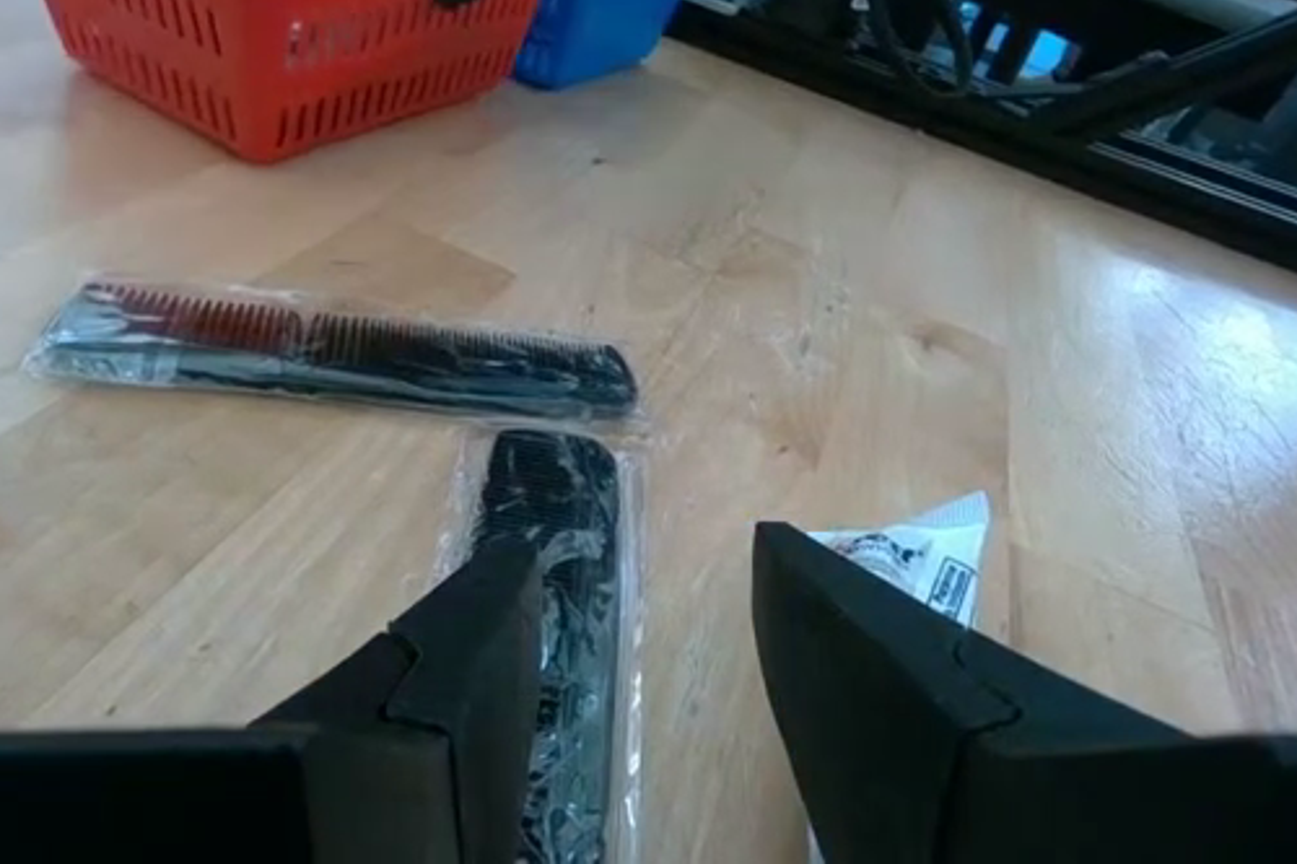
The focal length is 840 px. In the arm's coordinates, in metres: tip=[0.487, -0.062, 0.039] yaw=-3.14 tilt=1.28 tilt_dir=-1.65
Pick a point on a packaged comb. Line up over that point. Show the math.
Packaged comb: pixel (284, 343)
Spot straight below the gripper: (560, 724)
Error right in the image ~ -0.065 m
Error up in the image ~ 0.083 m
Image right, in the arm's axes = (cos(yaw), sin(yaw)) = (cos(-3.14), sin(-3.14)) = (-1.000, -0.002)
Image up, in the arm's axes = (-sin(yaw), cos(yaw)) = (0.002, -1.000)
Move = error right * image right + error up * image up = -0.065 * (-1.000, -0.002) + 0.083 * (0.002, -1.000) = (0.065, -0.083) m
New position = tip + move = (0.487, -0.062) + (0.065, -0.083) = (0.552, -0.145) m
Distance to move = sqrt(0.065**2 + (-0.083)**2) = 0.105 m
Lined up to begin with (within 0.02 m)? 0.105 >= 0.02, so no
